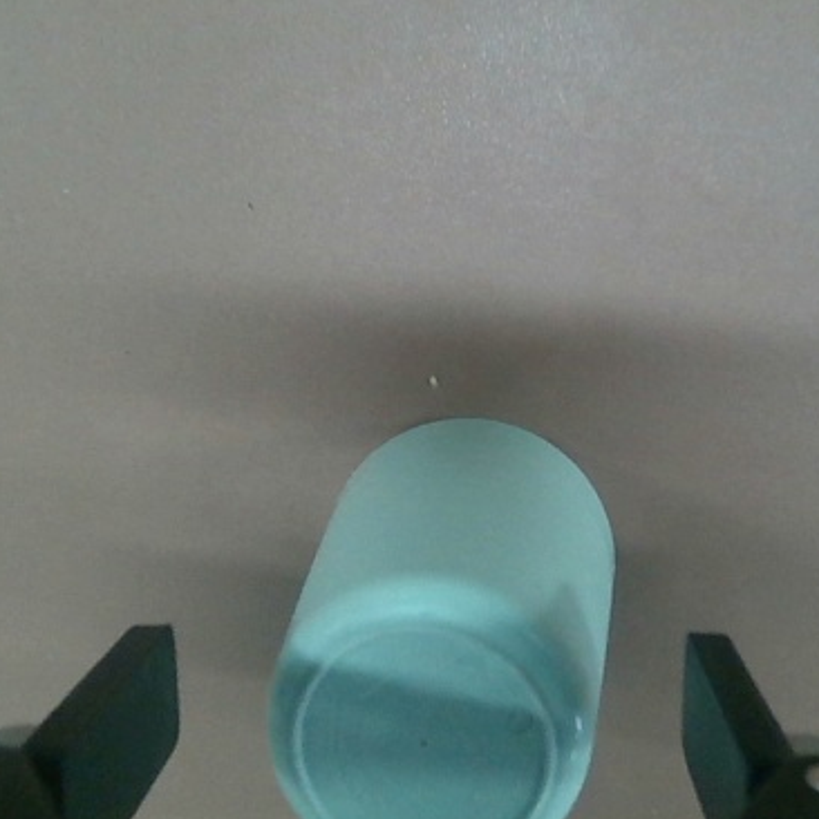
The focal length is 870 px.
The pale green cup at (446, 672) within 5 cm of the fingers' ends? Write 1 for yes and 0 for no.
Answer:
1
